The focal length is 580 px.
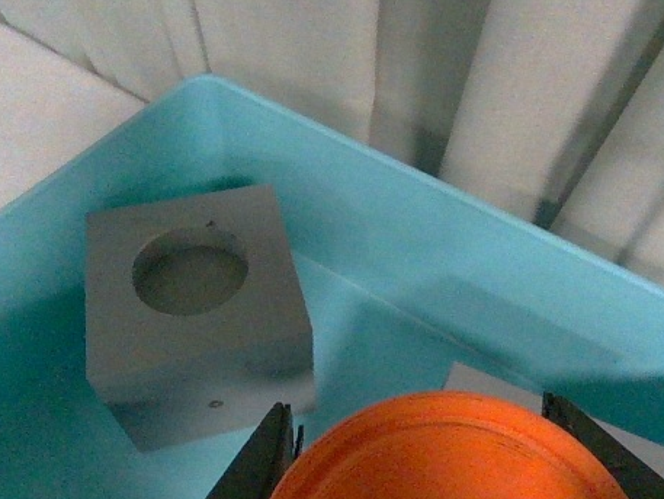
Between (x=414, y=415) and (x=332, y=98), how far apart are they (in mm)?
268

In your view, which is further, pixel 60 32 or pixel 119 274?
pixel 60 32

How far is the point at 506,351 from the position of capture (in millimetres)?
311

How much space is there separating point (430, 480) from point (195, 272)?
0.715 ft

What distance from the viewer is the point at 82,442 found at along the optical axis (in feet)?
0.933

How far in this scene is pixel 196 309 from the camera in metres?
0.253

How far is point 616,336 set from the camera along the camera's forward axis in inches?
10.34

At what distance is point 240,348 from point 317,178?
118mm

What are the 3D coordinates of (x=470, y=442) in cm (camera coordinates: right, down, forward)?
(1.6, 2.3, 6.7)

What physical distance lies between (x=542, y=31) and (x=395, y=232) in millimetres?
124

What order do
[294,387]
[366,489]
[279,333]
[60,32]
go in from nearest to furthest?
[366,489] → [279,333] → [294,387] → [60,32]

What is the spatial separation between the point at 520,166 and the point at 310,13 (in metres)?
0.125

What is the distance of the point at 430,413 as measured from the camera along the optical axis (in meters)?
0.069

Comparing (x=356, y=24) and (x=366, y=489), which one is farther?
(x=356, y=24)

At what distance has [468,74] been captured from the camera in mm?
249

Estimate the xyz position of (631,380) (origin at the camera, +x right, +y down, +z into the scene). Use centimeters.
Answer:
(14.4, 6.3, 27.1)

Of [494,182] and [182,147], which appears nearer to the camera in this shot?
[494,182]

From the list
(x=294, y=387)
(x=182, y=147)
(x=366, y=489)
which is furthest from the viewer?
(x=182, y=147)

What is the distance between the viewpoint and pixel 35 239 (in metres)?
0.269

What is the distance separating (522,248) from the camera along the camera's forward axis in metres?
0.265

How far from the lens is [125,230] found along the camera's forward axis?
274 mm

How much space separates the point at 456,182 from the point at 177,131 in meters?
0.152

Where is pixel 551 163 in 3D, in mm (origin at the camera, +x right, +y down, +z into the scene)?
(101, -39, 265)
